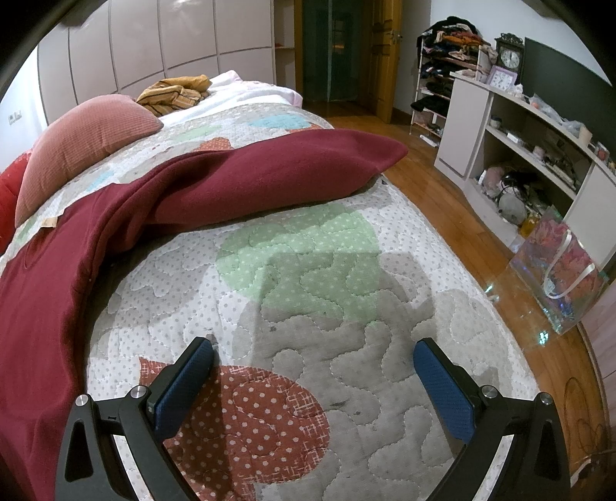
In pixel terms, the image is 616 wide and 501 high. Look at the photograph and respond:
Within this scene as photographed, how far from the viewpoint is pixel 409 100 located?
1651mm

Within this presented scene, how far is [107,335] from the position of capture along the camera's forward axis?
0.104m

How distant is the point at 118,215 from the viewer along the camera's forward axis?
0.100m

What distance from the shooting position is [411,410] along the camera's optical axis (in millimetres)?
86

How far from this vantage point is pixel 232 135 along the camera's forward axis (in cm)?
26.6

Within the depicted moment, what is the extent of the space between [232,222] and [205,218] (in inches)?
0.83

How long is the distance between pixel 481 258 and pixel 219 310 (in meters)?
1.090

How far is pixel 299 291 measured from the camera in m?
0.122

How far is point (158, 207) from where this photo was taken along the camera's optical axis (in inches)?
4.69

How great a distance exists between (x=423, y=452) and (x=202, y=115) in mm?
628

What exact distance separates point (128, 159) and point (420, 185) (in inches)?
51.74

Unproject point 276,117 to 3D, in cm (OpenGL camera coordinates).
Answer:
(-5.3, 24.9, -31.8)

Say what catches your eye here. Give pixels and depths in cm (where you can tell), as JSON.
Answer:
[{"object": "pink pillow", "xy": [81, 143]}, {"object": "yellow striped cloth", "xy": [173, 93], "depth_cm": 48.4}, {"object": "gift bag", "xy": [558, 270]}, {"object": "bare quilt", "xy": [308, 278], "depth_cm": 12.8}]

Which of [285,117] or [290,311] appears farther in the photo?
[285,117]

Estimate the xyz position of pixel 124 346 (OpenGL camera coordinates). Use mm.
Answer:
(-105, -41, -101)

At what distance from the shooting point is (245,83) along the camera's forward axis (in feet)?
2.322

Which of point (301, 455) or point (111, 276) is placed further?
point (111, 276)

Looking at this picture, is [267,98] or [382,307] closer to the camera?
[382,307]
